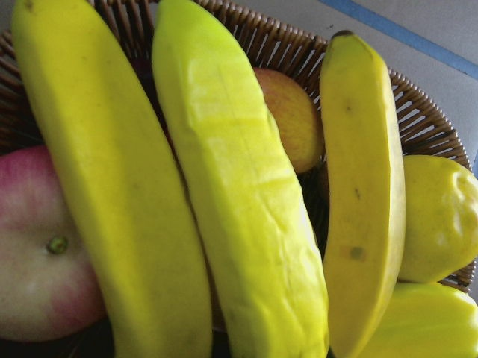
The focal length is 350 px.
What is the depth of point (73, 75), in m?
0.103
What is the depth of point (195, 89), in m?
0.104
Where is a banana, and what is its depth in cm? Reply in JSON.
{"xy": [115, 163], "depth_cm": 10.5}
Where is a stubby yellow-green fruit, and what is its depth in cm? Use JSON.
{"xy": [442, 188], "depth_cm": 17.2}
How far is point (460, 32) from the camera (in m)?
0.257
